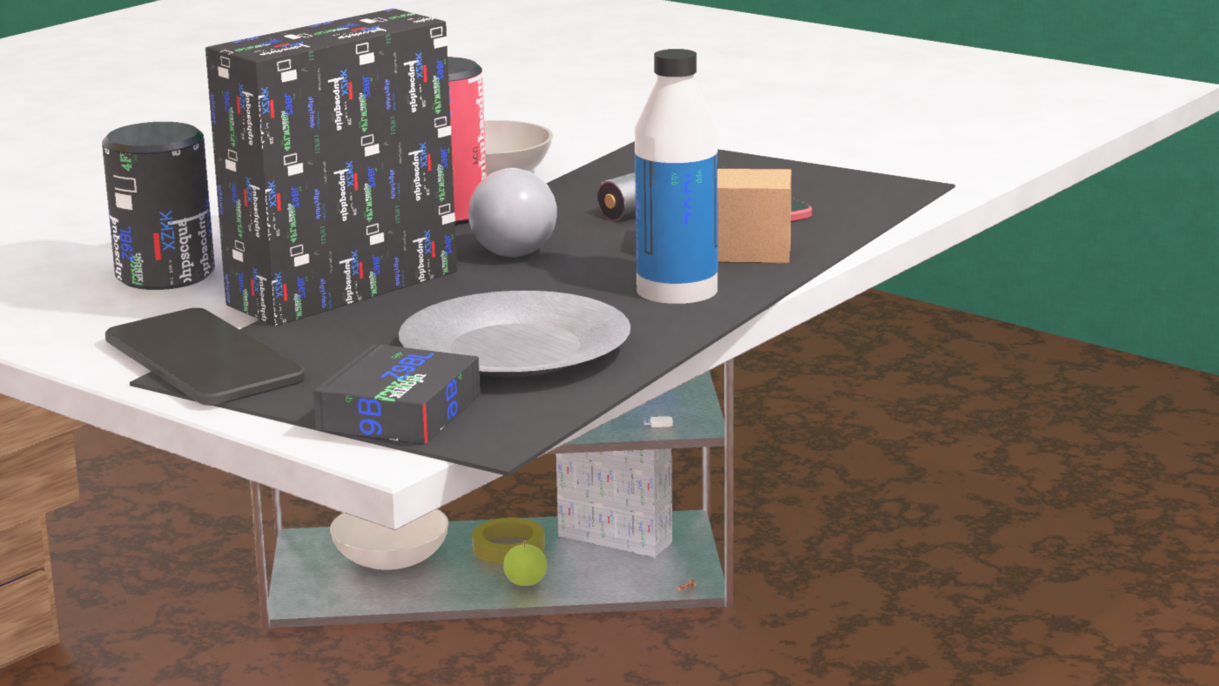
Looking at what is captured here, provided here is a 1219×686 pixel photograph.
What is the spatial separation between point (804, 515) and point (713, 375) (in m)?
0.588

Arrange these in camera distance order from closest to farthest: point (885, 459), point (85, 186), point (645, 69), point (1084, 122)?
point (85, 186) < point (1084, 122) < point (645, 69) < point (885, 459)

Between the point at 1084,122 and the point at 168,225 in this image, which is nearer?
the point at 168,225

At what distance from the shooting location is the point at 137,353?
156.8cm

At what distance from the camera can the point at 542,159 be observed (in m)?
1.950

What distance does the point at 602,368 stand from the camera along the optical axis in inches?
60.92

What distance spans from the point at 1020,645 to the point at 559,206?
1.470 meters

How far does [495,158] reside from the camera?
6.277ft

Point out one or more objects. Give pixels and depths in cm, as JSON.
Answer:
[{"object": "bottle", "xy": [676, 186], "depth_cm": 163.2}, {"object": "box", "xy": [333, 163], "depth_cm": 163.1}]

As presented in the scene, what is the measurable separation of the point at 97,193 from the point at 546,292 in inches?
19.63

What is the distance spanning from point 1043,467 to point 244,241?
7.397ft

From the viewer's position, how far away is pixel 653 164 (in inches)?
64.23

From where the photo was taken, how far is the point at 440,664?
310.5 cm

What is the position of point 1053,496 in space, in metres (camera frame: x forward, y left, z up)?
(3.567, -0.677, -0.235)

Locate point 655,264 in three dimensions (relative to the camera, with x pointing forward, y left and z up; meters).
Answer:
(1.657, -0.032, 0.056)

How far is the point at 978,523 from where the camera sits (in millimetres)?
3482

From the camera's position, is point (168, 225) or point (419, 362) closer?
point (419, 362)

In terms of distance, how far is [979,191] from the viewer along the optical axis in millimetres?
1911
